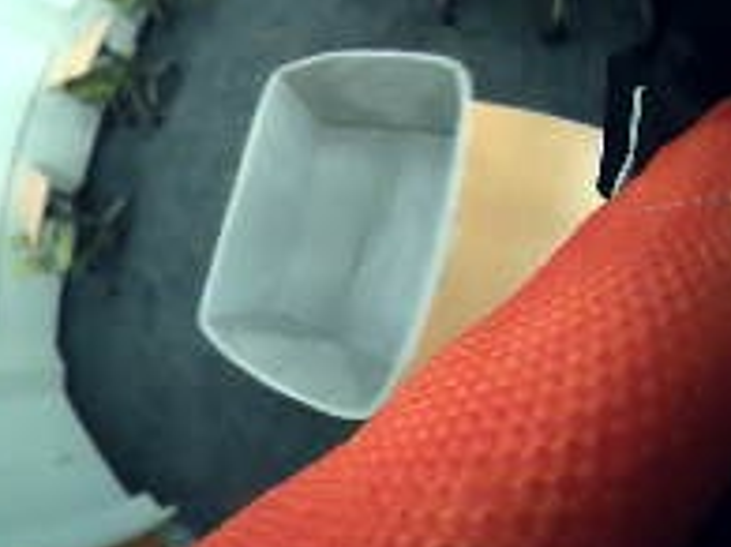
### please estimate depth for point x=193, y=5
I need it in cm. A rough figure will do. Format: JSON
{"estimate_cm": 140}

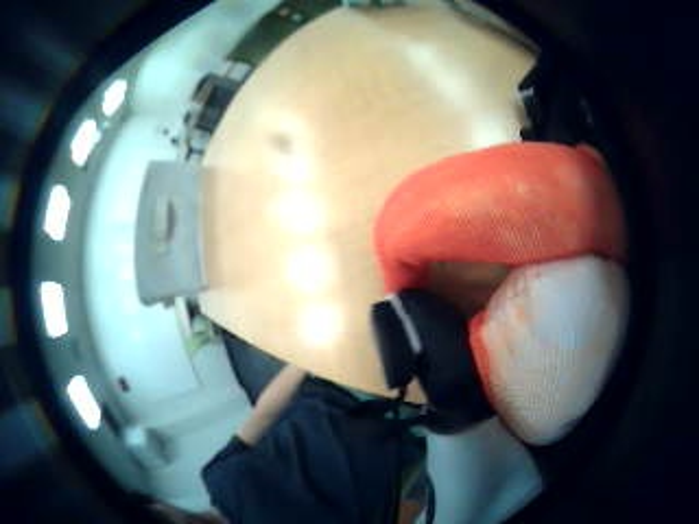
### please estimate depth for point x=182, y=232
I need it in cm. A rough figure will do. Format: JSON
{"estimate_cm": 33}

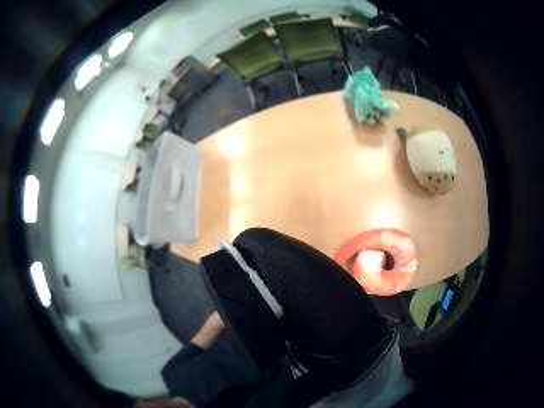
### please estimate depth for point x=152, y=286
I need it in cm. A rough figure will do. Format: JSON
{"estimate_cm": 210}

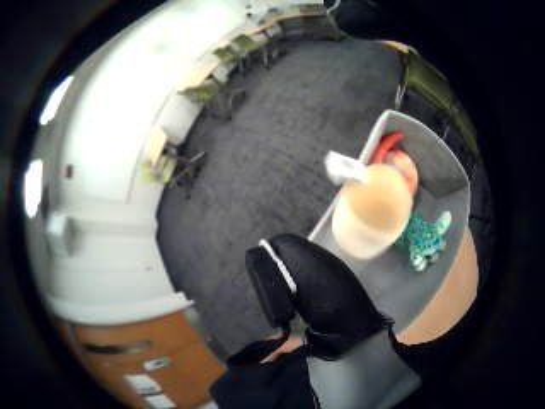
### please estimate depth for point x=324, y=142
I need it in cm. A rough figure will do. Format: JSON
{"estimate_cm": 99}

